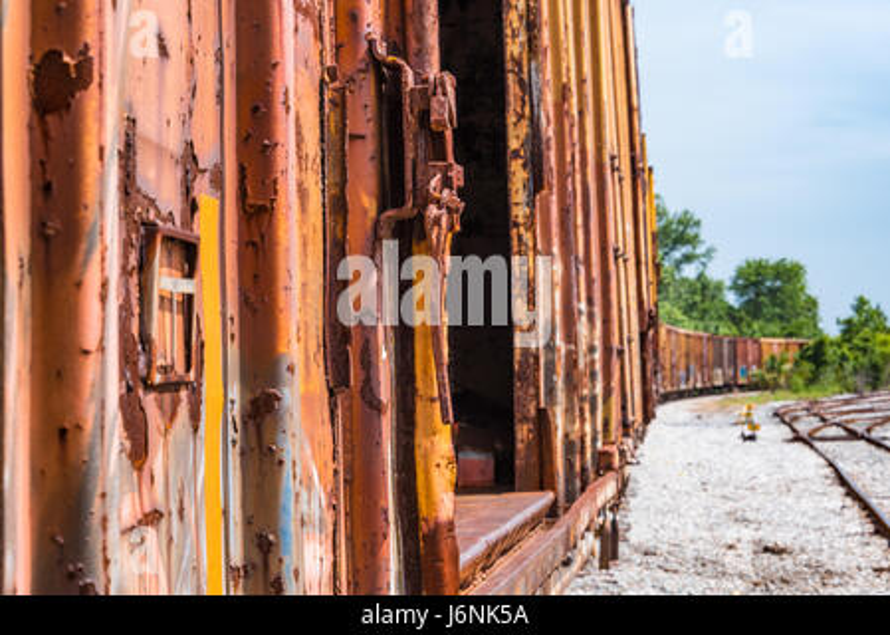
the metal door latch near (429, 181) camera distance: 3.38 m
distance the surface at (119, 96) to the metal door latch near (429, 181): 0.80 m
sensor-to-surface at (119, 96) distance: 2.88 m
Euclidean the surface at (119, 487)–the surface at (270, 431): 0.37 m
